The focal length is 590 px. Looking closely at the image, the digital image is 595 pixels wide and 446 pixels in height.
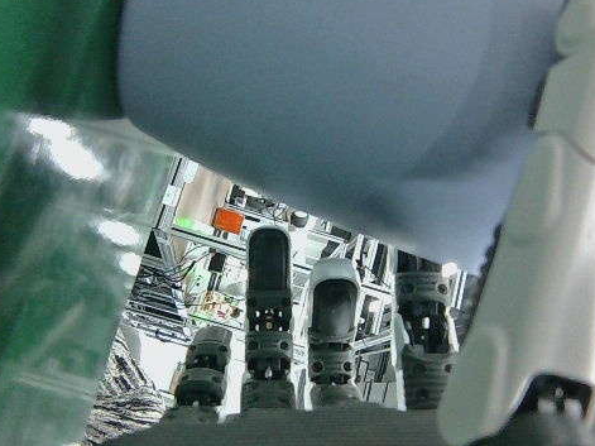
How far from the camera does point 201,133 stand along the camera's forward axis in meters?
0.14

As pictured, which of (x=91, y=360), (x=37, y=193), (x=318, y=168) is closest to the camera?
(x=37, y=193)

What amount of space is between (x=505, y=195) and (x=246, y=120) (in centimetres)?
5.7

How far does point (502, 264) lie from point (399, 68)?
0.05m

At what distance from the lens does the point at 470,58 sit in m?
0.12

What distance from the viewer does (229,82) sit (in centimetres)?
12.7

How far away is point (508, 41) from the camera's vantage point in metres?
0.11

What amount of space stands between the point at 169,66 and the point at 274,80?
0.02m

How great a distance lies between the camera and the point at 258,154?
13.7 centimetres

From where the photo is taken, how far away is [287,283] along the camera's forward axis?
22.4 centimetres

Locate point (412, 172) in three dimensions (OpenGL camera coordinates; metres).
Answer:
(0.024, 0.011, -0.126)

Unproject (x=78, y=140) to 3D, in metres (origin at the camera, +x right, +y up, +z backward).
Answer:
(-0.043, 0.016, -0.116)

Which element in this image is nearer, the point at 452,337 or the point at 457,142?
the point at 457,142

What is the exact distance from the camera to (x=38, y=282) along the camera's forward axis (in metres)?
0.12

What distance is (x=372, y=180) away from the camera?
130 millimetres

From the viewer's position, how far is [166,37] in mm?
127

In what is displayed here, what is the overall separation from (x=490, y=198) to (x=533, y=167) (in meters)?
0.04

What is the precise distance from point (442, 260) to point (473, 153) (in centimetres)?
2.5

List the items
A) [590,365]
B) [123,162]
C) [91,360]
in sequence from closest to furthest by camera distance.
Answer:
[590,365] < [123,162] < [91,360]

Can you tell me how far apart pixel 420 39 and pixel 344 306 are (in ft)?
0.41

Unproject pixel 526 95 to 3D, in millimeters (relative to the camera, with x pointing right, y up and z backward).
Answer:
(42, 23, -109)

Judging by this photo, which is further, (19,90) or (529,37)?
(529,37)

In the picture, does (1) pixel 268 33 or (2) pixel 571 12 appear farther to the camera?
(1) pixel 268 33
